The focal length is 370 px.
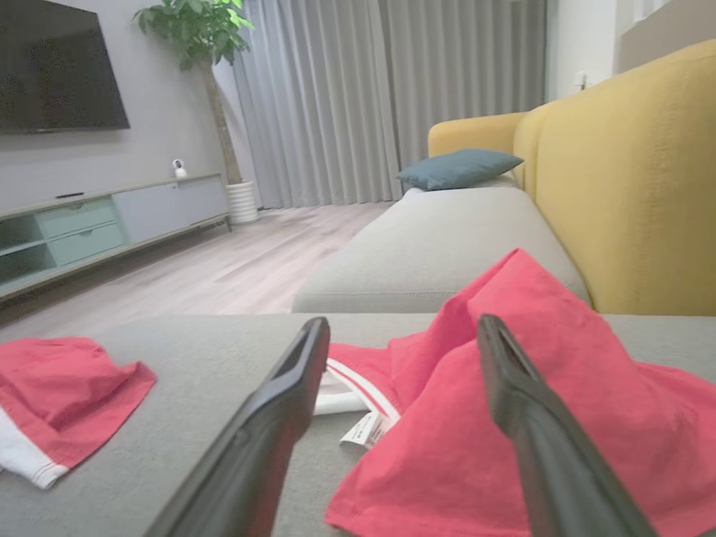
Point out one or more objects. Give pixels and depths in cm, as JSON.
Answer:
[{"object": "curtains", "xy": [368, 97], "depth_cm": 366.6}]

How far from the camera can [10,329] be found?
70.44 inches

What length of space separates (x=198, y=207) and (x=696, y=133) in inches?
120.95

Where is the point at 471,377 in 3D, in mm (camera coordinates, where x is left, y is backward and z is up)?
(-65, -202, -62)

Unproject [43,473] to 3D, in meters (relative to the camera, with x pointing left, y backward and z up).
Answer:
(0.240, -0.283, -0.157)

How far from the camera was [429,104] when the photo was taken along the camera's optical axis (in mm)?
3536

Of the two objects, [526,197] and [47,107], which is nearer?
[526,197]

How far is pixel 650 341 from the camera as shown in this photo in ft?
1.063

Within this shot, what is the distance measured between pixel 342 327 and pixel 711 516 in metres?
0.368

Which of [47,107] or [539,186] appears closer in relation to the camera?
[539,186]

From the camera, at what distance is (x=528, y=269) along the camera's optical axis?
25.2cm

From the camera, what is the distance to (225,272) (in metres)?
2.156

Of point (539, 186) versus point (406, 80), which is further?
point (406, 80)

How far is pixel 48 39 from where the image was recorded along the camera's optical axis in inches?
91.32

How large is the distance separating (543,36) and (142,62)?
321.6 centimetres

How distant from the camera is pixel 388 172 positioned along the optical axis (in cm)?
383.2

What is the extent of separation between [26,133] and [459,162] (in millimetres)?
2359

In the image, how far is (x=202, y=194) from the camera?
3.047 m
